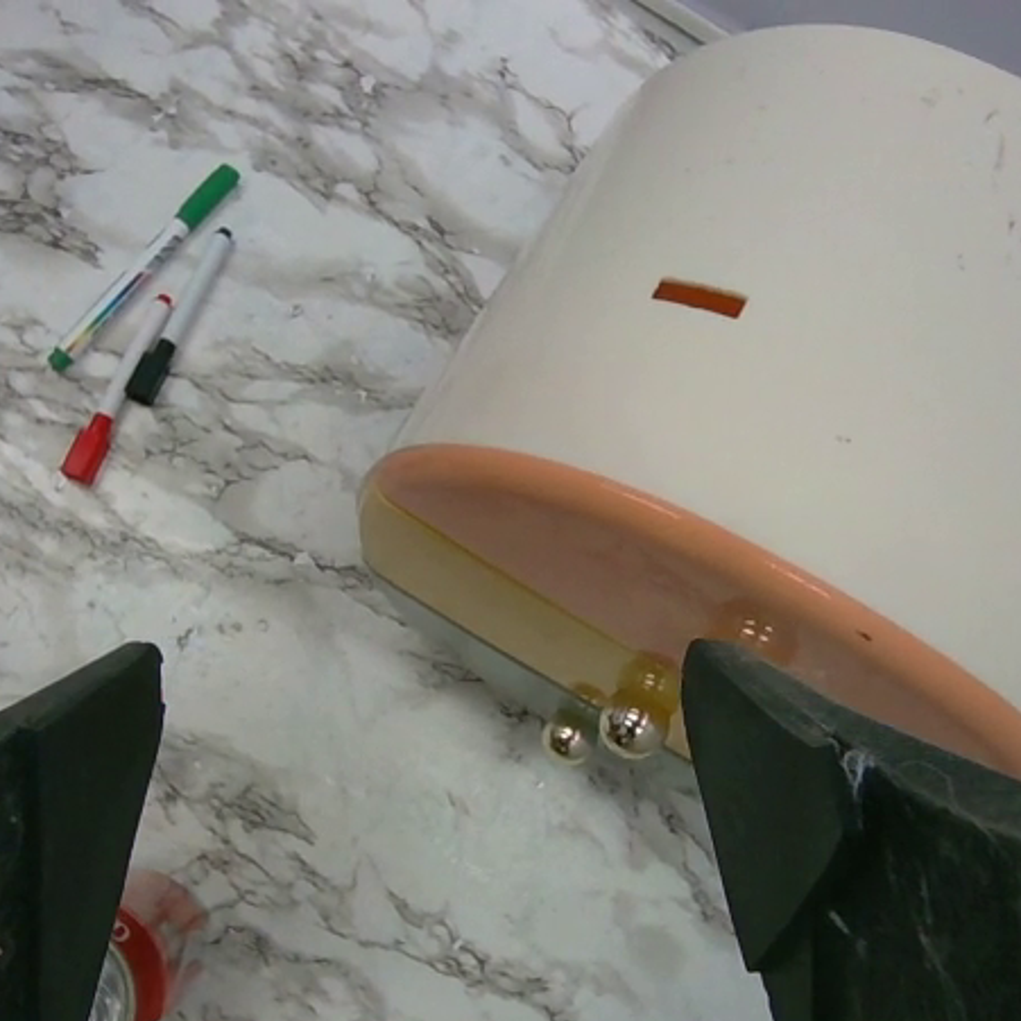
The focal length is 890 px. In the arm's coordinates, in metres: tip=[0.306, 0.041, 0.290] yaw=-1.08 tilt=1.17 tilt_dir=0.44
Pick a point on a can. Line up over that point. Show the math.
Can: at (150, 967)
Going straight down, the gripper lands at: (373, 757)
Offset right in the picture ≈ -0.074 m
Offset up in the picture ≈ -0.072 m
Picture right, in the arm's axes = (cos(yaw), sin(yaw)) = (cos(-1.08), sin(-1.08)) = (0.471, -0.882)
Picture up, in the arm's axes = (-sin(yaw), cos(yaw)) = (0.882, 0.471)
Move = offset right × picture right + offset up × picture up = -0.074 × (0.471, -0.882) + (-0.072) × (0.882, 0.471) = (-0.098, 0.031) m
New position = tip + move = (0.306, 0.041) + (-0.098, 0.031) = (0.208, 0.072) m
Length of the move = √((-0.098)² + 0.031²) = 0.103 m
Lined up before moving (within 0.02 m)? 0.103 ≥ 0.02, so no
